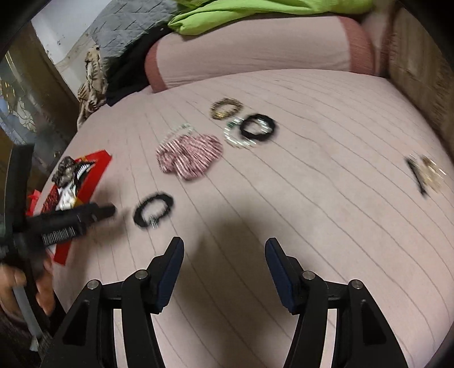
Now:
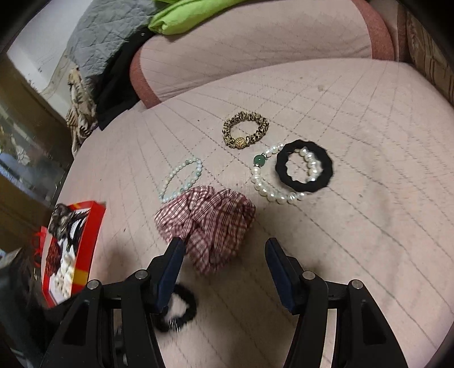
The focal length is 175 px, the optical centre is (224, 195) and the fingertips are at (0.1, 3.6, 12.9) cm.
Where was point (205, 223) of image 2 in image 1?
[190, 149]
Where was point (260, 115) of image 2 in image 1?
[238, 101]
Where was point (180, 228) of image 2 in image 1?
[174, 154]
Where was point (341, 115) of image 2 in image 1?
[297, 104]
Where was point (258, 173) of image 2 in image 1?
[228, 132]
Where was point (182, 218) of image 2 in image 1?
[176, 149]
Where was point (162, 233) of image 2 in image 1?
[159, 159]
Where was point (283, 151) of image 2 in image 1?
[246, 118]
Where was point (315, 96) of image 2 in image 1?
[282, 92]
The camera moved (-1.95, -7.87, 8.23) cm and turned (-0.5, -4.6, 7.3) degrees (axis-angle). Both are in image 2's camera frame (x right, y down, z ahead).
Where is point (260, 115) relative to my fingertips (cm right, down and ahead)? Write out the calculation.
In image 1: (238, 101)
Lens distortion: too large to triangulate
Depth by eye ≈ 20.0 cm
Right of the camera ≈ 4.5 cm
Down from the camera ≈ -10.0 cm
From the fingertips = (right, down, depth) − fingertips = (4.5, -10.0, 20.0) − (0.1, 3.6, 12.9) = (4.4, -13.6, 7.1) cm
Would the fingertips close on that exact spot? no
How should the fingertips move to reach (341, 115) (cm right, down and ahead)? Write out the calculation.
In image 1: (297, 104)
Lens distortion: too large to triangulate
Depth by eye ≈ 15.9 cm
Right of the camera ≈ 14.2 cm
Down from the camera ≈ -9.7 cm
From the fingertips = (right, down, depth) − fingertips = (14.2, -9.7, 15.9) − (0.1, 3.6, 12.9) = (14.1, -13.3, 3.0) cm
Would the fingertips close on that exact spot? no
